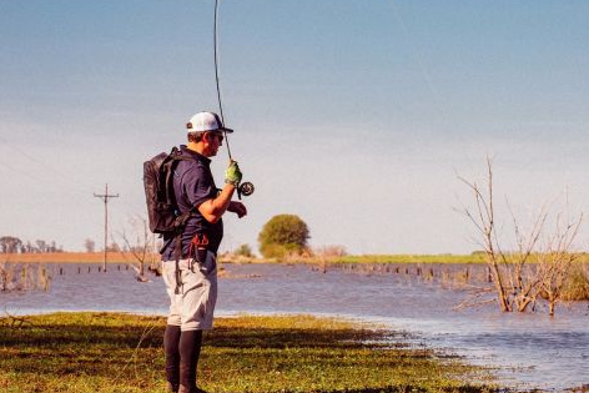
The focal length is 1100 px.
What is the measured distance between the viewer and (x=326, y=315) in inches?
1370

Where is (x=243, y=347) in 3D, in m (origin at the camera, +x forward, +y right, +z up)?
(19.01, -0.86, -2.57)

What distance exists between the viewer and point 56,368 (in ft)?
47.7

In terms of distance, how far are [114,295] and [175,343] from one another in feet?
155

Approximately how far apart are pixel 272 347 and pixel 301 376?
5.21 m

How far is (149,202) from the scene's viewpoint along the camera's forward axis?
10289mm

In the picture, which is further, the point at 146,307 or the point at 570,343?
the point at 146,307

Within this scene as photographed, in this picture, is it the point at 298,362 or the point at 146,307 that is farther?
the point at 146,307

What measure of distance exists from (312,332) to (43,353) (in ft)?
27.4

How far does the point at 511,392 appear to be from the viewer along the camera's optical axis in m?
13.3

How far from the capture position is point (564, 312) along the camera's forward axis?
1401 inches

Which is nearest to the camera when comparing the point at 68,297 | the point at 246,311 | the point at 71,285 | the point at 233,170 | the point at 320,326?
the point at 233,170

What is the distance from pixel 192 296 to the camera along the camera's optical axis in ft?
33.4

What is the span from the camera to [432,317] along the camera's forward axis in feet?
111

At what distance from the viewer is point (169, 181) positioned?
10.3 m

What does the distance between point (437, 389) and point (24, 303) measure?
34.4 metres

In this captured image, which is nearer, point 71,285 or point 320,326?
point 320,326

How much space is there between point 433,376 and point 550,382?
163 cm

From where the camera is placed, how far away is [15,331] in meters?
22.2

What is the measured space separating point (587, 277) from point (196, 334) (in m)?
35.6

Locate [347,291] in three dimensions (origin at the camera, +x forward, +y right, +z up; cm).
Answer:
(6080, 292, -521)

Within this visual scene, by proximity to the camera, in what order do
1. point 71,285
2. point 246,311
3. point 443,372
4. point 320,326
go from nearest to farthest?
point 443,372, point 320,326, point 246,311, point 71,285

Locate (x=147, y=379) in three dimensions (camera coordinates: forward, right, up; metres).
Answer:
(13.11, -1.71, -2.14)
